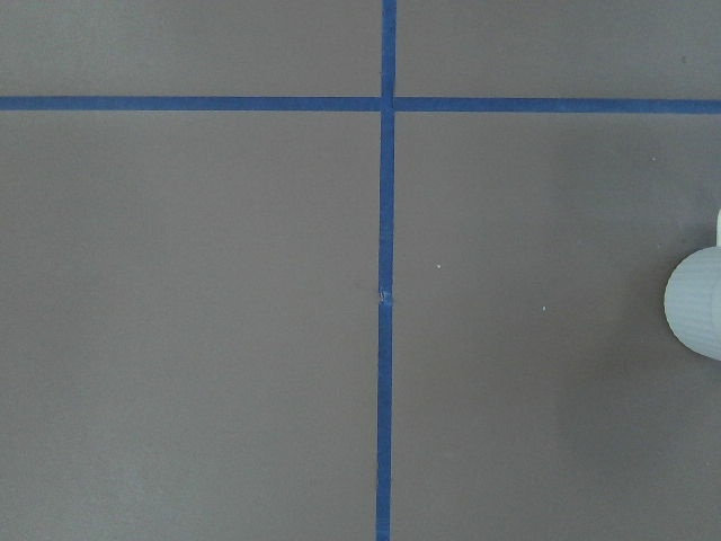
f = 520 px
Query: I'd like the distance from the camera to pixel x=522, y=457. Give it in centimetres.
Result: 37 cm
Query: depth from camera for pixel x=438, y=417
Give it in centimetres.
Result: 37 cm
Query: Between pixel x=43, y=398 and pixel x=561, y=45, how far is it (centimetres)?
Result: 44 cm
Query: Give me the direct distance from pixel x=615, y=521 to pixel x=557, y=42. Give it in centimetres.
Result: 34 cm
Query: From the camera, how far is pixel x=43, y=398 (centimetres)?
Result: 37 cm
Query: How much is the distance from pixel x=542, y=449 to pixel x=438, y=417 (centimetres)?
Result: 8 cm
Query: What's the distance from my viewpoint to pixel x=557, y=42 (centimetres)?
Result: 36 cm
